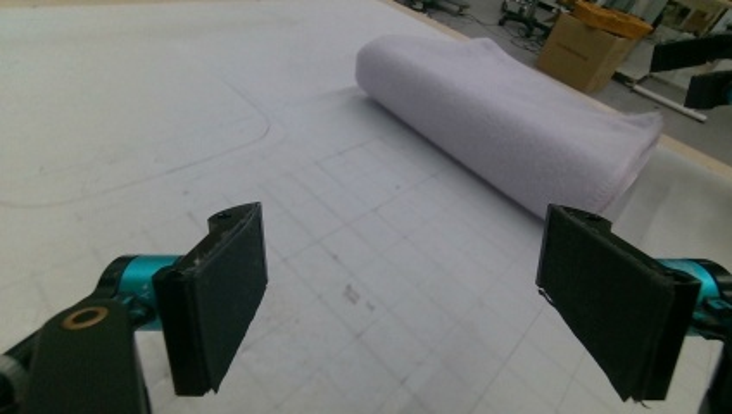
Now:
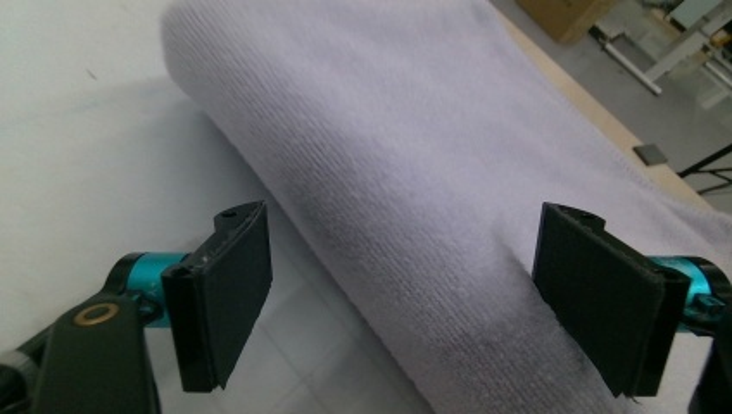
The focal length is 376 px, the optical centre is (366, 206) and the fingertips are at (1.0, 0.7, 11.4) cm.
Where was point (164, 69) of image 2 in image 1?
[355, 82]
